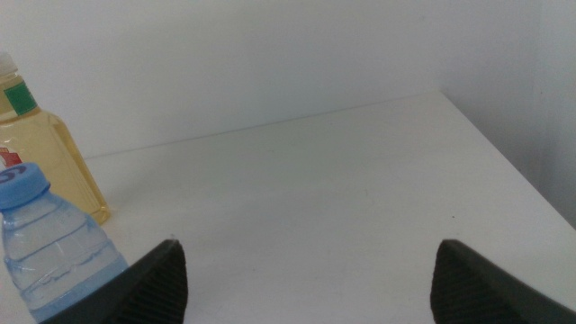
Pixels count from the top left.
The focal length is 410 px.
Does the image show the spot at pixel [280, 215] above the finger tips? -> Yes.
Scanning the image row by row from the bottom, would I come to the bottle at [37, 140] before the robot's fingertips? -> No.
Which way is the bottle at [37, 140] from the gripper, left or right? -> Left.
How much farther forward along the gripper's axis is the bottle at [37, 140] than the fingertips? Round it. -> 0.29 meters.
